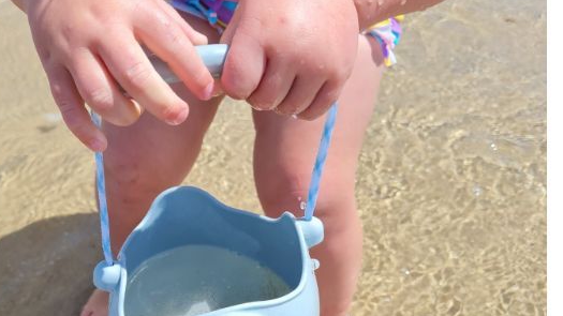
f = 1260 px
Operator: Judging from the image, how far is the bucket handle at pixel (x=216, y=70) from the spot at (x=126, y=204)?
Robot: approx. 32.5 cm
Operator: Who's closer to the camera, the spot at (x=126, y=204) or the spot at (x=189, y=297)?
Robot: the spot at (x=189, y=297)
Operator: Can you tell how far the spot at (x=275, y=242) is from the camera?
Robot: approx. 86.8 cm
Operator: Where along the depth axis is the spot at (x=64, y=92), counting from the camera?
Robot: approx. 77.6 cm
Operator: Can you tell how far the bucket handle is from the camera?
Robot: approx. 75.9 cm
